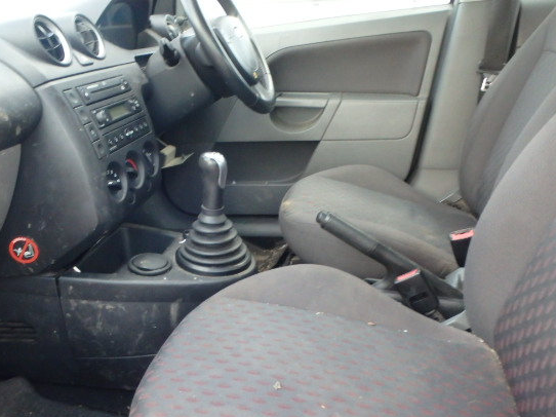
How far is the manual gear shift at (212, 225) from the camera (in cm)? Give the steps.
Opposite edges: (202, 153), (237, 274)
True span ≈ 22.3 cm
Span in the image = √((237 − 202)² + (274 − 153)²) = 126 px
Focal length ≈ 530 px
Depth = focal length × true span ÷ span in the image = 530 × 22.3 ÷ 126 = 93.8 cm
